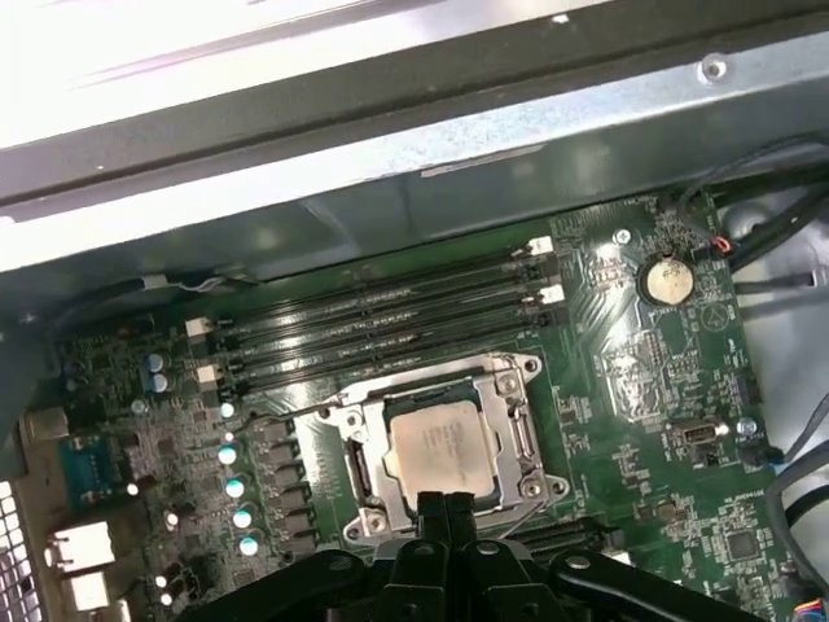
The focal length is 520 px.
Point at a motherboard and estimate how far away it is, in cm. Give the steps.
Location: (551, 368)
Edges: (73, 512), (759, 399)
Size in the image = √((759 - 73)² + (512 - 399)²) = 695 px
Actual size ≈ 30.1 cm
Distance = focal length · actual size / size in the image = 520 · 30.1 / 695 = 22.5 cm
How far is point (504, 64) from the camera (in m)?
0.079
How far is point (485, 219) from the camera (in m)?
0.205
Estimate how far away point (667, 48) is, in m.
0.079
